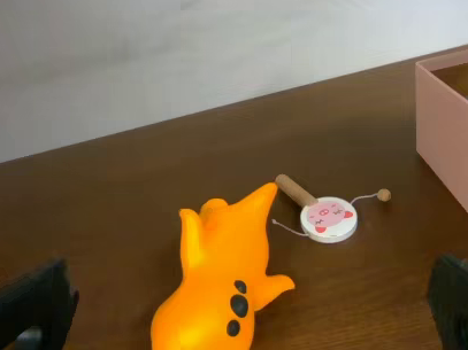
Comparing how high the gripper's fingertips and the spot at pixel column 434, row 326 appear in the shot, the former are higher.
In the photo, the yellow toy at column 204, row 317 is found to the left of the gripper.
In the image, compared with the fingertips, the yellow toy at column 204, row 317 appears lower.
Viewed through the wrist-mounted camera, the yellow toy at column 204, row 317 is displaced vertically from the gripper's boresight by 11.3 cm down.
